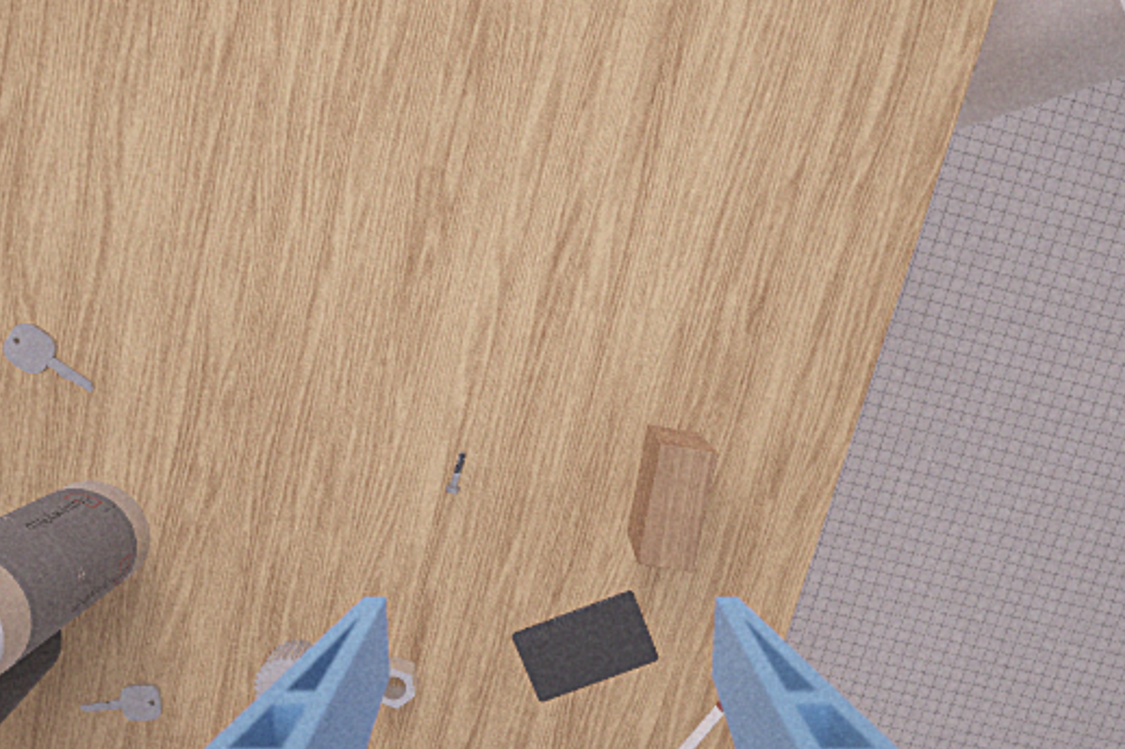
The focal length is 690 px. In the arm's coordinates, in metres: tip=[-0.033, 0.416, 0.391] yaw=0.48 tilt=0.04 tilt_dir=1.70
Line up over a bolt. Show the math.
Bolt: at (457, 474)
Spot straight below the gripper: (542, 365)
Error right in the image ≈ -0.054 m
Error up in the image ≈ -0.068 m
Image right, in the arm's axes = (cos(yaw), sin(yaw)) = (cos(0.48), sin(0.48)) = (0.887, 0.462)
Image up, in the arm's axes = (-sin(yaw), cos(yaw)) = (-0.462, 0.887)
Move = error right * image right + error up * image up = -0.054 * (0.887, 0.462) + (-0.068) * (-0.462, 0.887) = (-0.016, -0.085) m
Target = tip + move = (-0.033, 0.416) + (-0.016, -0.085) = (-0.049, 0.331) m
Length of the move = sqrt((-0.016)^2 + (-0.085)^2) = 0.086 m
Lined up already (within 0.02 m)? 0.086 >= 0.02, so no
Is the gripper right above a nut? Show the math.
Nut: at (405, 691)
Spot straight below the gripper: (542, 365)
Error right in the image ≈ -0.092 m
Error up in the image ≈ -0.214 m
Image right, in the arm's axes = (cos(yaw), sin(yaw)) = (cos(0.48), sin(0.48)) = (0.887, 0.462)
Image up, in the arm's axes = (-sin(yaw), cos(yaw)) = (-0.462, 0.887)
Move = error right * image right + error up * image up = -0.092 * (0.887, 0.462) + (-0.214) * (-0.462, 0.887) = (0.017, -0.232) m
Target = tip + move = (-0.033, 0.416) + (0.017, -0.232) = (-0.016, 0.184) m
Length of the move = sqrt(0.017^2 + (-0.232)^2) = 0.233 m
Lined up (within 0.02 m)? 0.233 >= 0.02, so no
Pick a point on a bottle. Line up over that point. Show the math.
Bottle: at (31, 578)
Spot straight below the gripper: (542, 365)
Error right in the image ≈ -0.256 m
Error up in the image ≈ -0.091 m
Image right, in the arm's axes = (cos(yaw), sin(yaw)) = (cos(0.48), sin(0.48)) = (0.887, 0.462)
Image up, in the arm's axes = (-sin(yaw), cos(yaw)) = (-0.462, 0.887)
Move = error right * image right + error up * image up = -0.256 * (0.887, 0.462) + (-0.091) * (-0.462, 0.887) = (-0.185, -0.199) m
Target = tip + move = (-0.033, 0.416) + (-0.185, -0.199) = (-0.218, 0.217) m
Length of the move = sqrt((-0.185)^2 + (-0.199)^2) = 0.272 m
Lined up already (within 0.02 m)? 0.272 >= 0.02, so no
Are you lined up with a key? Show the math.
Key: at (40, 354)
Spot straight below the gripper: (542, 365)
Error right in the image ≈ -0.305 m
Error up in the image ≈ 0.009 m
Image right, in the arm's axes = (cos(yaw), sin(yaw)) = (cos(0.48), sin(0.48)) = (0.887, 0.462)
Image up, in the arm's axes = (-sin(yaw), cos(yaw)) = (-0.462, 0.887)
Move = error right * image right + error up * image up = -0.305 * (0.887, 0.462) + 0.009 * (-0.462, 0.887) = (-0.275, -0.133) m
Target = tip + move = (-0.033, 0.416) + (-0.275, -0.133) = (-0.308, 0.283) m
Length of the move = sqrt((-0.275)^2 + (-0.133)^2) = 0.305 m
Lined up (within 0.02 m)? 0.305 >= 0.02, so no
